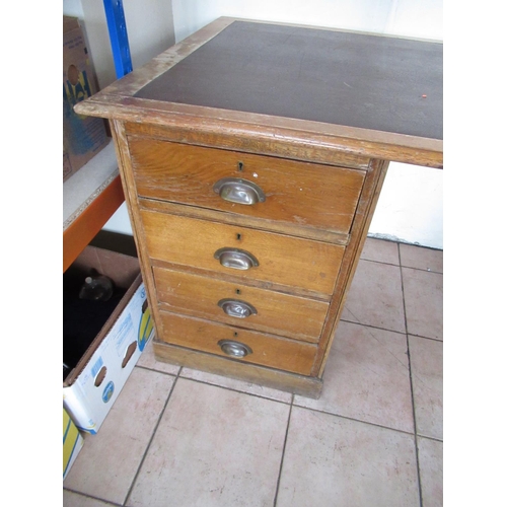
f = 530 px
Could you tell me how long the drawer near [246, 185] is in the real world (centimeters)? 39.6 centimetres.
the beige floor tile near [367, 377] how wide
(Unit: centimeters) 32.3 centimetres.
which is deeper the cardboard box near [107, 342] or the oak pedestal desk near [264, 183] The cardboard box.
